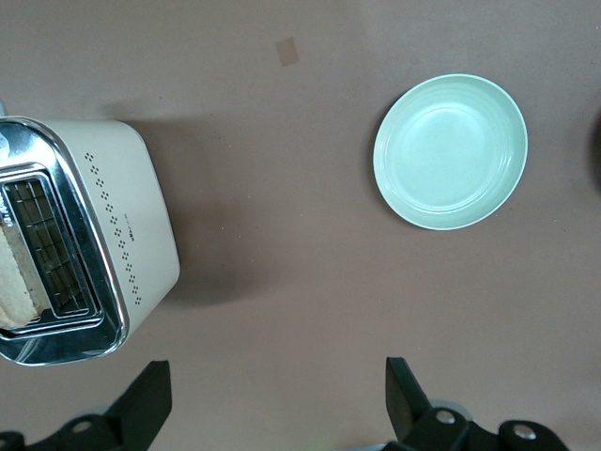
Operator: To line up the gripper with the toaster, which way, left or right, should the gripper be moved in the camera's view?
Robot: left
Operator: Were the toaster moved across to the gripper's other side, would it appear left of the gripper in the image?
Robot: no
